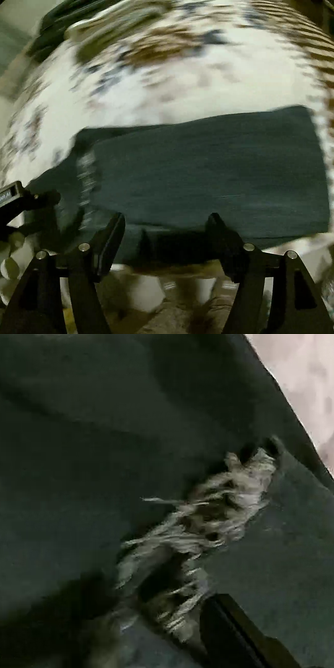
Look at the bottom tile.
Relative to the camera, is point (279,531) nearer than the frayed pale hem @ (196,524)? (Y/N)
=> N
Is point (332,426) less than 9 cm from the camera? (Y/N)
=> N
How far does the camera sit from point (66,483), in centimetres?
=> 13.1 cm
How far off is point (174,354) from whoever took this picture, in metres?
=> 0.149 m
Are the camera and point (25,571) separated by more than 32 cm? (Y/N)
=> N
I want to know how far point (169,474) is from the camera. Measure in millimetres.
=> 153 mm
